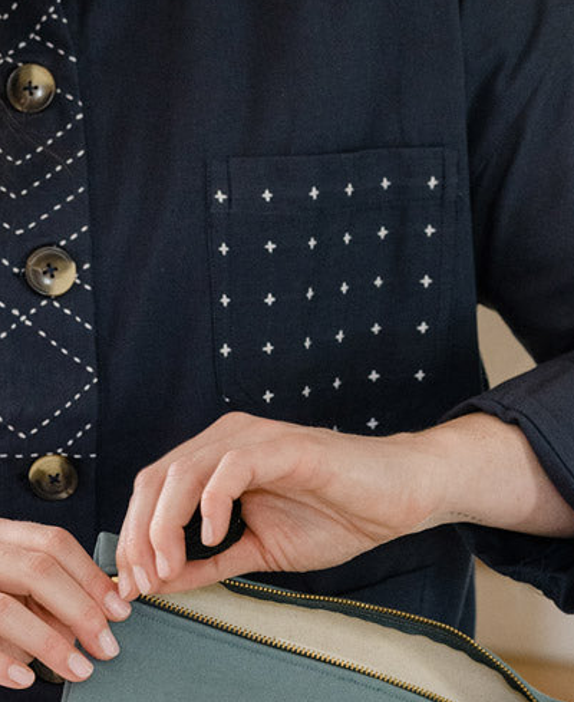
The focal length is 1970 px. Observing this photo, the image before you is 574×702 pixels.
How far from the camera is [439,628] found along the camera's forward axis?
3.37ft

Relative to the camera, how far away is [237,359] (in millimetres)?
1169

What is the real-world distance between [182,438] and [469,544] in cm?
18

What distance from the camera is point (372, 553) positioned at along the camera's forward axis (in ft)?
3.90

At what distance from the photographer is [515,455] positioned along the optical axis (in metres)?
1.06

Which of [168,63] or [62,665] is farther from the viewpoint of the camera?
[168,63]

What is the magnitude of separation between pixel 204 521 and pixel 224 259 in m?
0.27

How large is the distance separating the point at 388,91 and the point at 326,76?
0.04m

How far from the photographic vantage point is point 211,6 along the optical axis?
120 cm

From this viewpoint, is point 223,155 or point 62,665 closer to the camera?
point 62,665

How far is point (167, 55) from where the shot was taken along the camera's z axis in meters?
1.20

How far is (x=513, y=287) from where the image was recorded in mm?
1280

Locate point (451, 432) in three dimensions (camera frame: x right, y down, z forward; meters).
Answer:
(0.09, 0.04, 1.05)

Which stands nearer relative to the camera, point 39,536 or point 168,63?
point 39,536

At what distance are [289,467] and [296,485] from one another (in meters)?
0.02

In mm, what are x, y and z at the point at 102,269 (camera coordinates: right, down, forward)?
(-108, -48, 1156)

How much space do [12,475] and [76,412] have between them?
5 cm

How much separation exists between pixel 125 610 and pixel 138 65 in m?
0.39

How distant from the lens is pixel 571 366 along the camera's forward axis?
3.66 feet

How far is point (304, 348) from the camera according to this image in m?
1.19

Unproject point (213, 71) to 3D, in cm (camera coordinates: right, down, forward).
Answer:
(-4, -17, 119)
